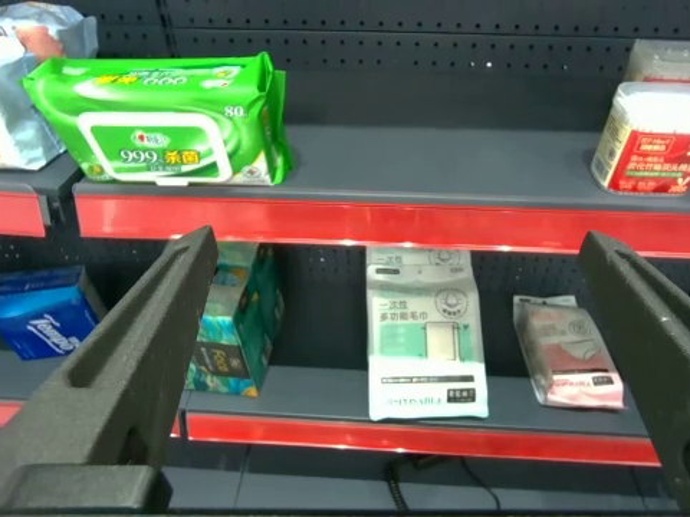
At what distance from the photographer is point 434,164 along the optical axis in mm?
460

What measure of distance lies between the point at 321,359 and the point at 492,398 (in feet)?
0.918

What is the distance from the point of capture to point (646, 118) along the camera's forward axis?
37.7 cm

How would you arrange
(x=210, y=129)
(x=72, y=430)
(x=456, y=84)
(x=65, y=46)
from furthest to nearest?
(x=456, y=84) → (x=65, y=46) → (x=210, y=129) → (x=72, y=430)

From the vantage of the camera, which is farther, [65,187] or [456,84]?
[456,84]

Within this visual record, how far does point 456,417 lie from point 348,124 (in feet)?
1.446

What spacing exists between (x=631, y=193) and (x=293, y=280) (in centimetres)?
59.4

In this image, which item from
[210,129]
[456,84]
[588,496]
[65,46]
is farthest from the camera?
[588,496]

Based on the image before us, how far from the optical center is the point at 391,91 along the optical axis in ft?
1.973

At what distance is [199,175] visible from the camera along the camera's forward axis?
421 millimetres

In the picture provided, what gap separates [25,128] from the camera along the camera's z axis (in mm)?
449

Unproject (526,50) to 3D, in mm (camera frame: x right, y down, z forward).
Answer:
(237, -271, 605)

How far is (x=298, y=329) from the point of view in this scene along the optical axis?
820 millimetres

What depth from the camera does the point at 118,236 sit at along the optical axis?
17.81 inches

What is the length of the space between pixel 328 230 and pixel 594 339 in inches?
21.35

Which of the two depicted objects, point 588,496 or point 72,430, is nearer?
point 72,430

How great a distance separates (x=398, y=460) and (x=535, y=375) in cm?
41.4

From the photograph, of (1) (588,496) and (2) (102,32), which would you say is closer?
(2) (102,32)

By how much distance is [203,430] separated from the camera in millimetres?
721

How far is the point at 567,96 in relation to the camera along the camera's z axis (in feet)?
1.896

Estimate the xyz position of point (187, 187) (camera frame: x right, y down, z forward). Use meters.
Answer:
(-0.142, -0.064, 0.432)

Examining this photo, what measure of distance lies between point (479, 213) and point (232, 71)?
23.9 centimetres

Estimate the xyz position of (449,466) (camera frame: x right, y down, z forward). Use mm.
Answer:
(225, 450, 1002)
